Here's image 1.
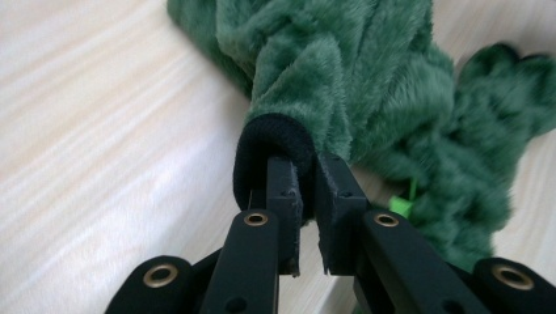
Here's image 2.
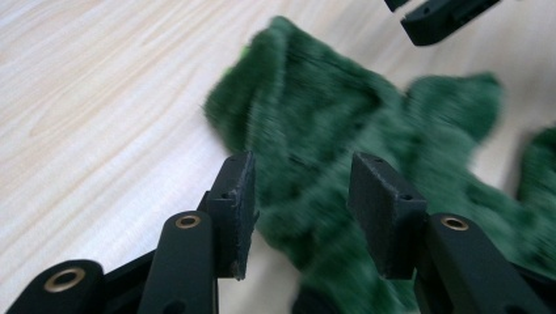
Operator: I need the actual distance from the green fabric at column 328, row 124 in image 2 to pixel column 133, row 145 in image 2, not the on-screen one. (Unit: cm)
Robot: 12.6
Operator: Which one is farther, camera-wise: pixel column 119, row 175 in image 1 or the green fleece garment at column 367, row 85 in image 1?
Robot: pixel column 119, row 175 in image 1
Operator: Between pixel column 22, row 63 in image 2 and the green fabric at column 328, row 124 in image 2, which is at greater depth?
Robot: pixel column 22, row 63 in image 2
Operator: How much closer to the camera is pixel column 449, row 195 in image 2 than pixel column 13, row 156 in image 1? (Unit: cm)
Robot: 2.9
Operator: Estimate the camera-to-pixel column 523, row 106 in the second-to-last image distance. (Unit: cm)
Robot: 19.2
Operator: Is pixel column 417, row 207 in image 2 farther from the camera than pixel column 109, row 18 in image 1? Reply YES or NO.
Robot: NO
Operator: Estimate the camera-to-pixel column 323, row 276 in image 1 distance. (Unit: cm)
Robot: 15.0
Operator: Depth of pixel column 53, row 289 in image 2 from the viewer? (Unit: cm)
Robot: 5.0
